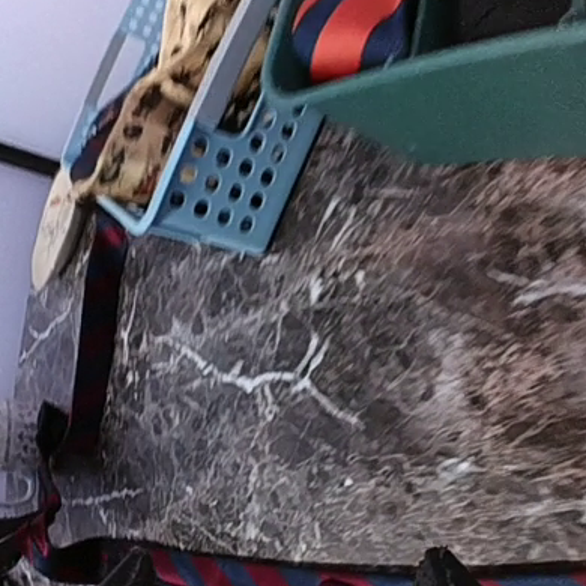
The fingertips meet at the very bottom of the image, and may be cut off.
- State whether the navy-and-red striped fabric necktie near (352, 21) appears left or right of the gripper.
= right
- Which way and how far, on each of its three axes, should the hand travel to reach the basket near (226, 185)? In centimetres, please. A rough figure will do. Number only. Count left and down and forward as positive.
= [3, -3, 21]
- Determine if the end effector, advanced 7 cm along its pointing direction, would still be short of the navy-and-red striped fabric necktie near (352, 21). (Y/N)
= Y.
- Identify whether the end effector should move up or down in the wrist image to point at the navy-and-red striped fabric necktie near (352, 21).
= up
